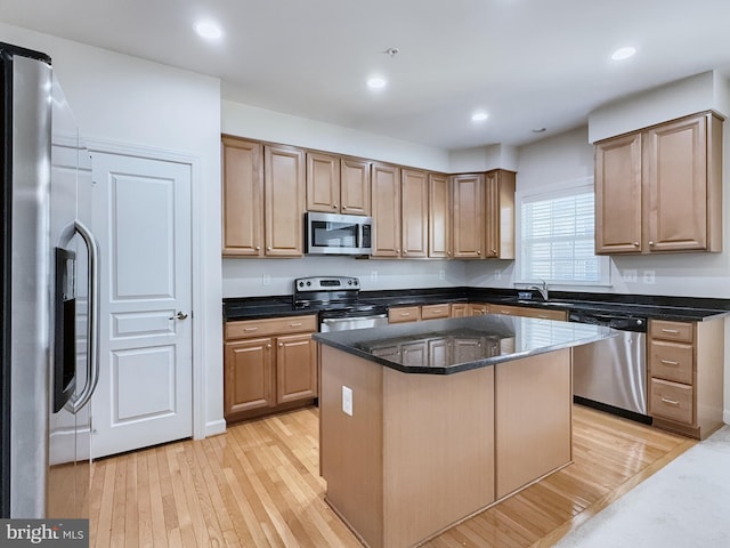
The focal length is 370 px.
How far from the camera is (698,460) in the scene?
249cm

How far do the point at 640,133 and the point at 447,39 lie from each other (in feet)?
6.77

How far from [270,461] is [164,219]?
1.89 m

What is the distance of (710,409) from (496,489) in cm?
217

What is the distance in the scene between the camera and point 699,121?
296cm

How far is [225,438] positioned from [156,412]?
1.77 feet

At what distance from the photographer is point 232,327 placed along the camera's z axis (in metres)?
3.11

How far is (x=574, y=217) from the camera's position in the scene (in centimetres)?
425

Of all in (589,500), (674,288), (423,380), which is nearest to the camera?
(423,380)

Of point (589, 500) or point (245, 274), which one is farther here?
point (245, 274)

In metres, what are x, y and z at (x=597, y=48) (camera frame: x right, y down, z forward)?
(1.62, -1.57, 2.60)

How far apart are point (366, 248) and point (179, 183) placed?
199cm

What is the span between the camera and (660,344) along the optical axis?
2.97m

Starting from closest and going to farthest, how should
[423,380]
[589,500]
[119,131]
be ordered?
[423,380]
[589,500]
[119,131]

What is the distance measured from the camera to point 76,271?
1120 millimetres

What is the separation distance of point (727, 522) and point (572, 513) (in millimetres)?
751

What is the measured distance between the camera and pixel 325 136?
3.95 meters

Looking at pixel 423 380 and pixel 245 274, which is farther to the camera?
pixel 245 274

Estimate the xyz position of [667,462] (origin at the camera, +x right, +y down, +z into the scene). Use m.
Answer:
(2.00, 1.25, 2.46)

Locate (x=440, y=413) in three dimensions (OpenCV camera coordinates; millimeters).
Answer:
(365, 672, 1790)

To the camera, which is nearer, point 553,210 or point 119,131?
point 119,131

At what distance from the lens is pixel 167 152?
9.07ft

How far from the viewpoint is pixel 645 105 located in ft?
10.7
